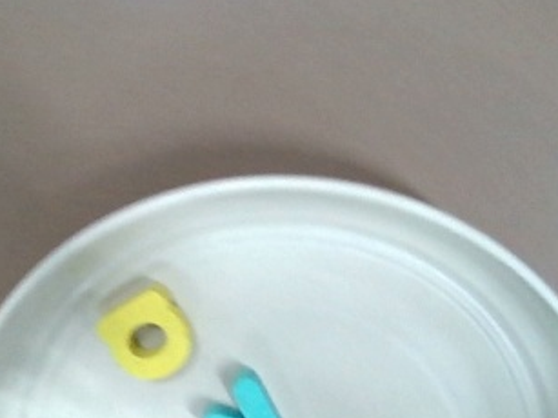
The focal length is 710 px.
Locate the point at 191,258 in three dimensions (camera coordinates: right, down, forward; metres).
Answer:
(-0.025, 0.015, 0.202)

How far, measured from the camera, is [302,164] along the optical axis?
0.205 m

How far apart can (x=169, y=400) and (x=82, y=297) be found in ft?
0.145

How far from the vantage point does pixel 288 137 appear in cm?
20.3

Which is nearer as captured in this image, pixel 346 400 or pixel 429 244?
pixel 429 244

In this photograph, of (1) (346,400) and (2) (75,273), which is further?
(1) (346,400)

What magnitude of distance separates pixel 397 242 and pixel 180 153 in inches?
2.60

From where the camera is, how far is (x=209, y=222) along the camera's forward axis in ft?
0.635

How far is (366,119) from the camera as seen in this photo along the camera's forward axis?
0.202 m

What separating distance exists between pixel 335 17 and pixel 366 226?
0.185ft

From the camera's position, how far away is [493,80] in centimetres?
20.0

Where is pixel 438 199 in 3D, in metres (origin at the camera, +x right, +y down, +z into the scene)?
(0.045, -0.002, 0.206)

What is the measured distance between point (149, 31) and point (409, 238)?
9.1 centimetres

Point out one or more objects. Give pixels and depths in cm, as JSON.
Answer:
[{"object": "beige plate", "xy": [498, 318], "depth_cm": 20.0}]

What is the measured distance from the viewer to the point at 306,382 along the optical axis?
0.213 m

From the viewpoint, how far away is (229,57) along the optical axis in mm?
199

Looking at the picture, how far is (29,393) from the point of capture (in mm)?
208
